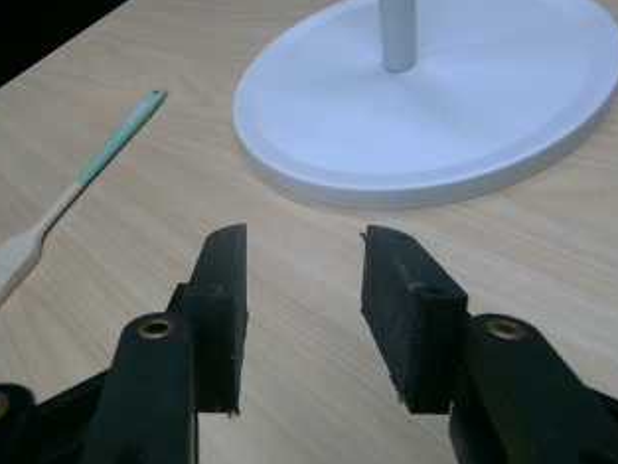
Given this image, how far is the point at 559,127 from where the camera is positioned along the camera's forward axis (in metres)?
0.196

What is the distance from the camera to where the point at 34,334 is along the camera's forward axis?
0.205 metres

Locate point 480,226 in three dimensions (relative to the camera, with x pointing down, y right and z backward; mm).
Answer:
(-2, 72, -188)

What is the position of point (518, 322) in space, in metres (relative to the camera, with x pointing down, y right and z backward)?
(0.015, 0.035, -0.076)

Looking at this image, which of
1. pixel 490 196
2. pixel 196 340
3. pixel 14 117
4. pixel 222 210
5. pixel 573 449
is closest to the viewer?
pixel 573 449

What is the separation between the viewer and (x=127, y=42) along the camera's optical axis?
1.380 ft

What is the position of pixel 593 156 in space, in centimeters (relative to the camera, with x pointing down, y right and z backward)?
(-3.3, 12.3, -19.7)

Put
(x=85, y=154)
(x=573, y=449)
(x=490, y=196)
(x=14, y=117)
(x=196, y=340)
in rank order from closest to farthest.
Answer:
(x=573, y=449), (x=196, y=340), (x=490, y=196), (x=85, y=154), (x=14, y=117)

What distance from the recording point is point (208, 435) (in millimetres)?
156

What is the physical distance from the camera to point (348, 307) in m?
0.177

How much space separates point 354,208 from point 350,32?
0.497ft

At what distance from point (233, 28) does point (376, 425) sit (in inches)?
13.63

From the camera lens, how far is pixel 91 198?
0.266 meters

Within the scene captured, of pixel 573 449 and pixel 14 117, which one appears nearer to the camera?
pixel 573 449

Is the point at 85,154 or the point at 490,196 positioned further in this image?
the point at 85,154

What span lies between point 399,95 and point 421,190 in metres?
0.072

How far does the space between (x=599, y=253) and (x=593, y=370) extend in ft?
0.153

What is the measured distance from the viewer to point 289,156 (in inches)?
9.00

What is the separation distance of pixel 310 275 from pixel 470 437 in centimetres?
12.4

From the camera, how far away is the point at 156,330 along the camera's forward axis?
0.069 meters

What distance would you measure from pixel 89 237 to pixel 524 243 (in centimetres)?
22.3

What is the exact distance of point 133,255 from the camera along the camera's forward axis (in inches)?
8.82

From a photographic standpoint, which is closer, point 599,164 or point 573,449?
point 573,449
